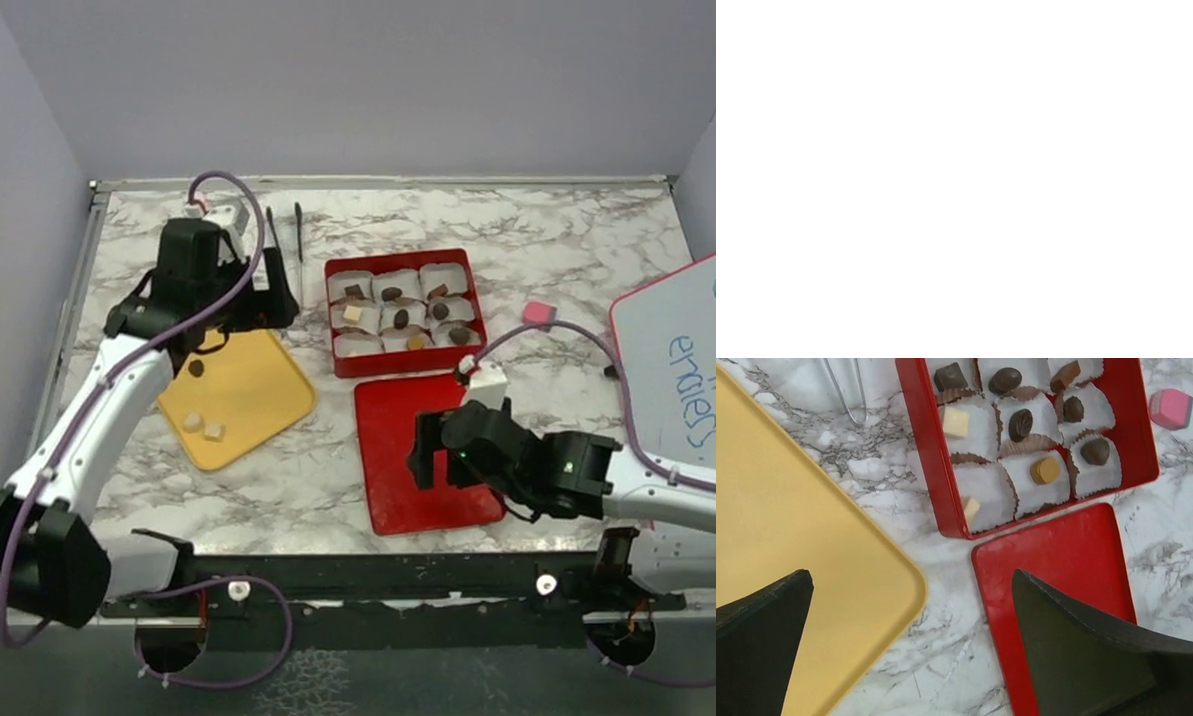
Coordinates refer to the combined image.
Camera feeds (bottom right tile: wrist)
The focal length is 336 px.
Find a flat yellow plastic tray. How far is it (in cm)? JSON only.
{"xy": [789, 516], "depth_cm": 30.5}
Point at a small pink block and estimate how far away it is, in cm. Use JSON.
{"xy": [1170, 408], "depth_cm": 43.1}
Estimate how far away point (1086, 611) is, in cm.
9.5
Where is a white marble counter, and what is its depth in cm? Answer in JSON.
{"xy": [1184, 539], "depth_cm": 47.4}
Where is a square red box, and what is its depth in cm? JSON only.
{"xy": [937, 461], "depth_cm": 30.6}
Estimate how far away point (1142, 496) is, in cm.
44.6
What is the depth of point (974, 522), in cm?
36.2
